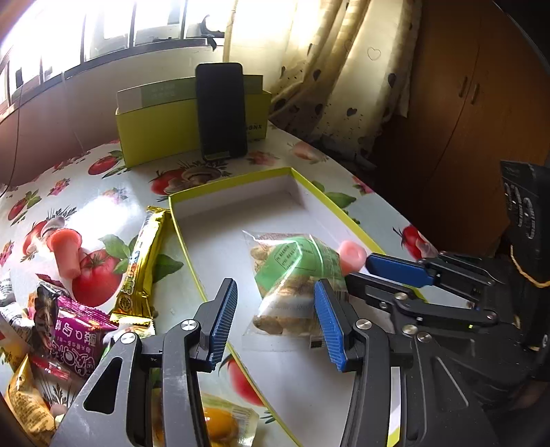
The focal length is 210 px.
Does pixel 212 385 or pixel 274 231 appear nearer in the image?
pixel 212 385

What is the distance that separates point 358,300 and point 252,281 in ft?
0.321

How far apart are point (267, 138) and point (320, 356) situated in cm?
38.7

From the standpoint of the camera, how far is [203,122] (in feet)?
0.890

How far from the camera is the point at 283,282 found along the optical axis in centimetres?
12.2

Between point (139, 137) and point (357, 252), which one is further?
point (139, 137)

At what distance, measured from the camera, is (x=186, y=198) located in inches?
7.80

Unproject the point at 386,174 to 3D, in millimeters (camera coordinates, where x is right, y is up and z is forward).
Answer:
(512, 255, 834)

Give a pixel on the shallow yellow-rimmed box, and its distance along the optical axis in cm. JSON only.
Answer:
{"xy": [193, 220], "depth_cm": 21.2}

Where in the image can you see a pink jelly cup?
(66, 252)

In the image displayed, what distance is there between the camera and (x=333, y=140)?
667mm

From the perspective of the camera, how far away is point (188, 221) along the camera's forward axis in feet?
0.688

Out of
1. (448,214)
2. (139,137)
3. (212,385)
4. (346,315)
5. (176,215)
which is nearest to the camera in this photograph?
(346,315)

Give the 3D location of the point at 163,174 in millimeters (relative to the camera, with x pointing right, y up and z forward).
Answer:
(-159, 82, 271)

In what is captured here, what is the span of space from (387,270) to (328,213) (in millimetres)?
97

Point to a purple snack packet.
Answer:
(77, 339)

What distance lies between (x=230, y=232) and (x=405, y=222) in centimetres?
24.4

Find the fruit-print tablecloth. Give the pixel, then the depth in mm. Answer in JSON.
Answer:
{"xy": [103, 192], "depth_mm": 230}

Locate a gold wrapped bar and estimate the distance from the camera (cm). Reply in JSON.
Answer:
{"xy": [141, 265], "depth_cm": 14.7}

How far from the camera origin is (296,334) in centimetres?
11.8

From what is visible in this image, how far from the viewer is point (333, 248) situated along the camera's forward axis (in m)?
0.217

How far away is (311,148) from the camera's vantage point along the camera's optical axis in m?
0.373
